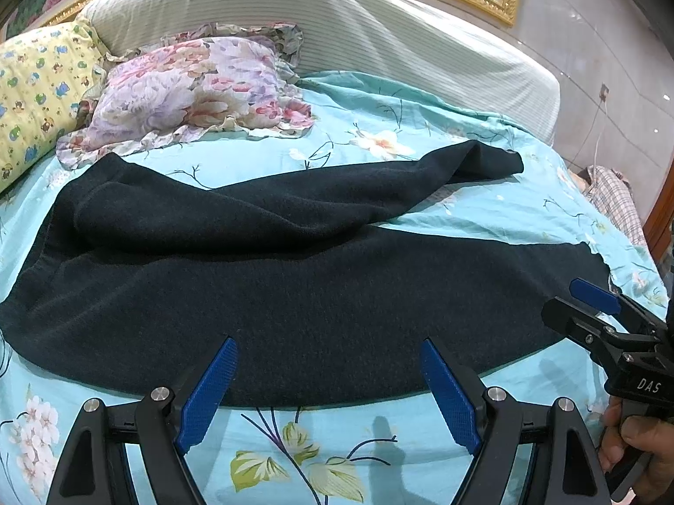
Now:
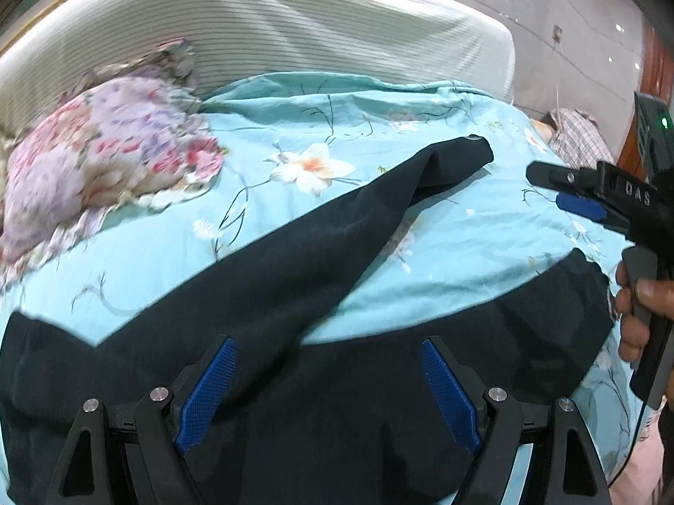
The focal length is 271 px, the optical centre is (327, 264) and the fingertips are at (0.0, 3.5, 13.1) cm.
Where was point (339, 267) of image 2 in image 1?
[402, 192]
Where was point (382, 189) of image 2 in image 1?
[437, 157]
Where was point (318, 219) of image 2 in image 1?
[388, 165]
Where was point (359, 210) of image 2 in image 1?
[419, 165]
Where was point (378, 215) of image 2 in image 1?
[435, 169]
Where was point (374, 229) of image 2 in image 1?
[431, 177]
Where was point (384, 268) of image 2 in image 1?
[431, 208]
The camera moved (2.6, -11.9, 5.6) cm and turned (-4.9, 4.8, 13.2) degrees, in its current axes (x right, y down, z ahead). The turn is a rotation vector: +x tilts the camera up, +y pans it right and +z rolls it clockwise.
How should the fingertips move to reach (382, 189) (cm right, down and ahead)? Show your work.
Match in image 1: (437, 157)
Lens distortion: too large to triangulate
Depth: about 24.0 cm
Right of the camera: about 5.1 cm
Down from the camera: about -7.0 cm
Offset = (right, down, depth) - fingertips = (5.1, -7.0, 24.0) - (0.0, 3.5, 13.1) = (5.1, -10.5, 10.9) cm
Between the fingers? no
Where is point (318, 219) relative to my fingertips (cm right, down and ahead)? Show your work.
Match in image 1: (388, 165)
Lens distortion: too large to triangulate
Depth: about 24.6 cm
Right of the camera = (x - centre x) * depth / focal length = (318 - 327) * 24.6 / 271 = -0.8 cm
Down from the camera = (y - centre y) * depth / focal length = (219 - 264) * 24.6 / 271 = -4.1 cm
Offset = (right, down, depth) - fingertips = (-0.8, -4.1, 24.6) - (0.0, 3.5, 13.1) = (-0.8, -7.6, 11.5) cm
Between the fingers? no
